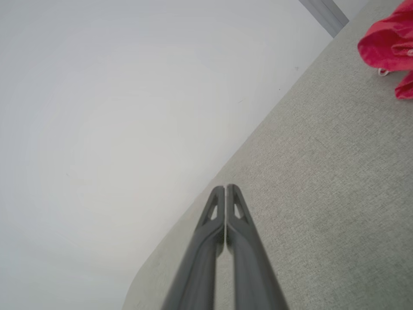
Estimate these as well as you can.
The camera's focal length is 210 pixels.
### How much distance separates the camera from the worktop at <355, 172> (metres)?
0.182m.

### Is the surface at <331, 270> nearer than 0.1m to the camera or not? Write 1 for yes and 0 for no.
0

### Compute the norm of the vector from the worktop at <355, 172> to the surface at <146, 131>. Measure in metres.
0.471m.

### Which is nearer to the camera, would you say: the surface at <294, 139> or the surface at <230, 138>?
The surface at <294, 139>.

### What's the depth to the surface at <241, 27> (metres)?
0.467m.

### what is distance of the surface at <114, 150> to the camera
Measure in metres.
0.567m.

